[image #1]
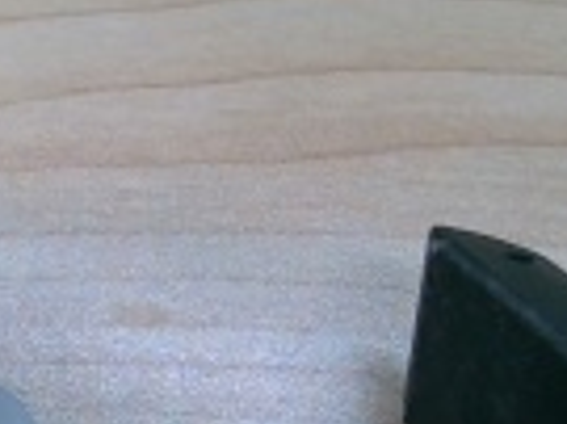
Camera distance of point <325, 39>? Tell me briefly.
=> The camera is 14.3 centimeters from point <325, 39>.
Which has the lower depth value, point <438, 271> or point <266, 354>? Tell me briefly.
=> I'd say point <438, 271>.
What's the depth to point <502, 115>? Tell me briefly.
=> 13.8 centimeters, roughly.
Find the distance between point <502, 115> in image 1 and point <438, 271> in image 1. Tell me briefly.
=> My estimate is 5.1 centimeters.
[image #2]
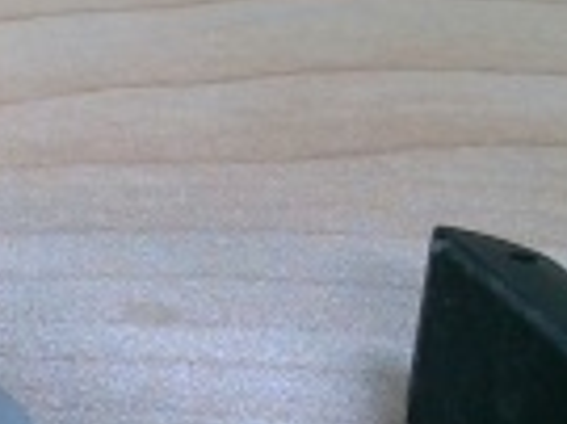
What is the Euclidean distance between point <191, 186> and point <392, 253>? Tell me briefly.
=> Around 2.8 centimeters.
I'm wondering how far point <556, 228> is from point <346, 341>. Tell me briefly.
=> Approximately 3.3 centimeters.
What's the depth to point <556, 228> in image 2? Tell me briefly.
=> Its depth is about 12.9 centimeters.
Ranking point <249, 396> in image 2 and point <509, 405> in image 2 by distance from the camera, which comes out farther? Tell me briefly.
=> Point <249, 396> in image 2, I'd say.
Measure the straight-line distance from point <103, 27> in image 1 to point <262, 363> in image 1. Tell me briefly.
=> 5.9 centimeters or so.
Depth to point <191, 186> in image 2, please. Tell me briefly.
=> About 12.5 centimeters.
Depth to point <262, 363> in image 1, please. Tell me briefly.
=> About 11.3 centimeters.
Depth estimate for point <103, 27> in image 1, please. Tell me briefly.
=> 13.9 centimeters from the camera.
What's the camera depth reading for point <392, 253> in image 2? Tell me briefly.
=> Approximately 12.4 centimeters.
